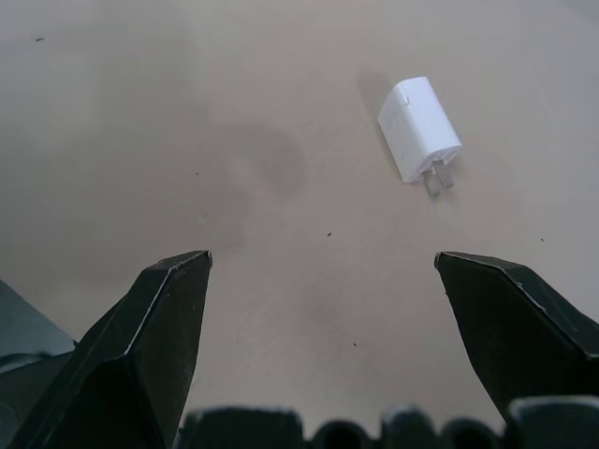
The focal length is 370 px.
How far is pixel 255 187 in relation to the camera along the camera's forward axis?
206 mm

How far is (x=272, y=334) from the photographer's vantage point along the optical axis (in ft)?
0.612

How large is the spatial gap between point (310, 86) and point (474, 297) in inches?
7.11

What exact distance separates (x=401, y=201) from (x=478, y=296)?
138 millimetres

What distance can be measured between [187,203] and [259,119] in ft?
0.215

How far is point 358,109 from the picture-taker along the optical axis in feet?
0.753

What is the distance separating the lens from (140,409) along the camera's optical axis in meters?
0.060

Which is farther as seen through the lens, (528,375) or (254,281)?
(254,281)

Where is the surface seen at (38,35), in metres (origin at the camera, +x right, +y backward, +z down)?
(-0.147, -0.210, -0.109)

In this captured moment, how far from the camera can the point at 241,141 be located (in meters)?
0.212

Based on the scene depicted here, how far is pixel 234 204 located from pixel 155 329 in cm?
14.0

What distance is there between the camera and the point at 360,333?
188mm

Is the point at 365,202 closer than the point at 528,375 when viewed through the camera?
No

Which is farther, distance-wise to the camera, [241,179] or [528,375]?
[241,179]

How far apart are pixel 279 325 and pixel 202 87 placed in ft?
0.470

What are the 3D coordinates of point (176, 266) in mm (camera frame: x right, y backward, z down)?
(-25, -80, 9)

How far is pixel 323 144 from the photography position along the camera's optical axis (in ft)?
0.719

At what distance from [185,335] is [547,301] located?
2.80 inches

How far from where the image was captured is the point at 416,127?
0.208 meters

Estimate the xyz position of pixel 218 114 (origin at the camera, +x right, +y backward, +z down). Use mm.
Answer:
(-44, -214, -64)

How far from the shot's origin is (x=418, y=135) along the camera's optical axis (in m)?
0.207
